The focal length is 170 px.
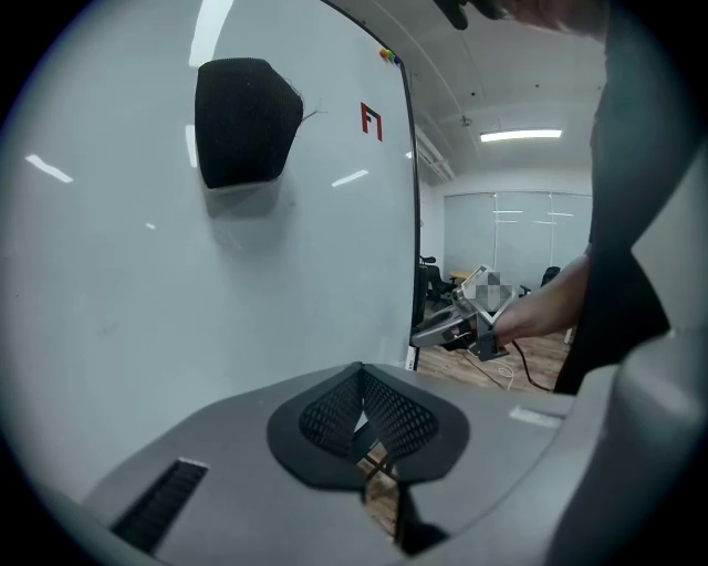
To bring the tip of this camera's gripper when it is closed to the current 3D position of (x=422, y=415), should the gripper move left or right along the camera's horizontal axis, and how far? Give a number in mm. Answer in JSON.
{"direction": "right", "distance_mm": 21}

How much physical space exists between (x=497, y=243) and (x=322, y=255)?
3.761m

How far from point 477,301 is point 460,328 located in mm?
58

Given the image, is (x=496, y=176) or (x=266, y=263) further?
(x=496, y=176)

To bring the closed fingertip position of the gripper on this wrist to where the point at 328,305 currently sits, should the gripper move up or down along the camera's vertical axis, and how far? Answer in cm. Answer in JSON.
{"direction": "up", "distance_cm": 2.5}

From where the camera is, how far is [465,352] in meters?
1.711

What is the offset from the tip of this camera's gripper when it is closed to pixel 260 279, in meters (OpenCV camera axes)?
(-0.092, -0.056, 0.026)

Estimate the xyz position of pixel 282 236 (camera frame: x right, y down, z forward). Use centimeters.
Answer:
(-6.8, -4.3, 14.5)

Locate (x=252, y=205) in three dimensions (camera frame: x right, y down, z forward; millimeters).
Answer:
(-87, -65, 121)

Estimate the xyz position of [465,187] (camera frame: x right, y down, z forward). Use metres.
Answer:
(2.256, -1.961, 2.822)

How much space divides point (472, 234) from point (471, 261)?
54.3cm

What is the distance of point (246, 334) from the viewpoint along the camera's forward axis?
0.130 meters

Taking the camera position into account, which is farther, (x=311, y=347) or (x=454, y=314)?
(x=454, y=314)

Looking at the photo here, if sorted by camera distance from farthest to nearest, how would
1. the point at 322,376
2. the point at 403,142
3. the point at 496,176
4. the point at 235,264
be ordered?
the point at 496,176 > the point at 403,142 > the point at 235,264 > the point at 322,376

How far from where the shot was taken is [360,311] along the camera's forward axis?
9.29 inches

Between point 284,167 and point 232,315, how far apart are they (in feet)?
0.469

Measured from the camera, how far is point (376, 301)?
0.262 m

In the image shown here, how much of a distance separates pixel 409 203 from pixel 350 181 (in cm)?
16.2

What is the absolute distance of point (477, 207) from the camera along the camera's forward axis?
2.758 m

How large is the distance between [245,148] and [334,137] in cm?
13.0

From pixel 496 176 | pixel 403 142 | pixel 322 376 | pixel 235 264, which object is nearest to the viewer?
pixel 322 376

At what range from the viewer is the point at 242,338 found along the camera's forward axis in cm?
12.8

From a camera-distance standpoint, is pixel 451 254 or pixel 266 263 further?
pixel 451 254

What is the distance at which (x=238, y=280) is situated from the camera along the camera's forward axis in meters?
0.122

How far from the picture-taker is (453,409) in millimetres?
54

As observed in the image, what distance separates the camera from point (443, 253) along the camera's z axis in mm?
3383

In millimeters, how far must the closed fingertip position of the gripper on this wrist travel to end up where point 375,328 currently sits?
164
